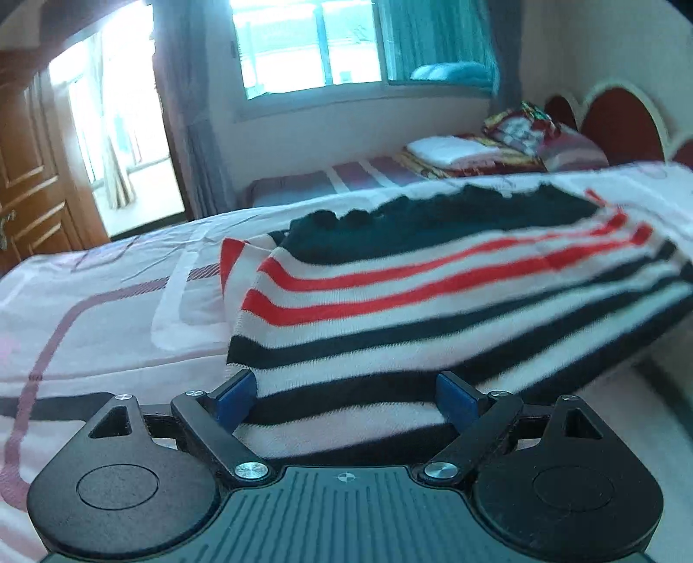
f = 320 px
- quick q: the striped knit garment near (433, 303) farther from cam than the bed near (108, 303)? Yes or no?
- No.
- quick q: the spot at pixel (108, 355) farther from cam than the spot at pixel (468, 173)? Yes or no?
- No.
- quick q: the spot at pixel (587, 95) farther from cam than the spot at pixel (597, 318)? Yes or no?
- Yes.
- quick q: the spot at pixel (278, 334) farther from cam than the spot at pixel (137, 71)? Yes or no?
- No.
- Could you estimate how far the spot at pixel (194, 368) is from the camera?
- 16.5 cm.
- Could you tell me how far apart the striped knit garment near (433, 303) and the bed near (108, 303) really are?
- 27.5 cm.
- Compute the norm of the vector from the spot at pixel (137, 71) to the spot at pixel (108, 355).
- 347.7 cm.
